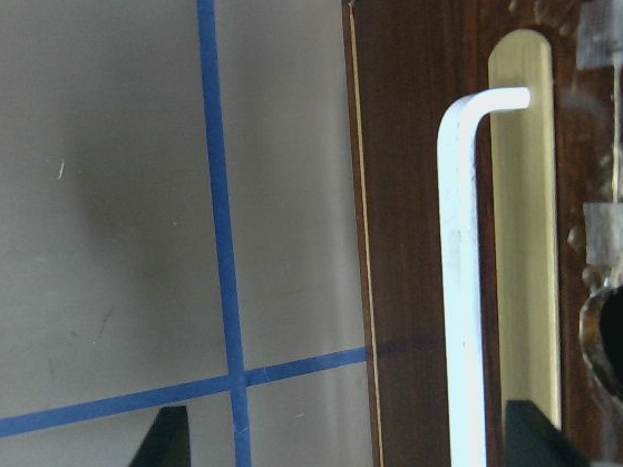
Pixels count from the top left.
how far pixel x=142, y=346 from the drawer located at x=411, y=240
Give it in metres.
0.165 metres.

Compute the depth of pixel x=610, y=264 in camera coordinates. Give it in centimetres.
16.6 centimetres.

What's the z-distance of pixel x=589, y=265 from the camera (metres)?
0.173 metres.

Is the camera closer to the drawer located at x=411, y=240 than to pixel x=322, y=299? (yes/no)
Yes.

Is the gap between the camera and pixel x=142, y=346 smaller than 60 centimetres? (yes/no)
Yes.

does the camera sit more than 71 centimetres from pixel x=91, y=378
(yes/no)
No.

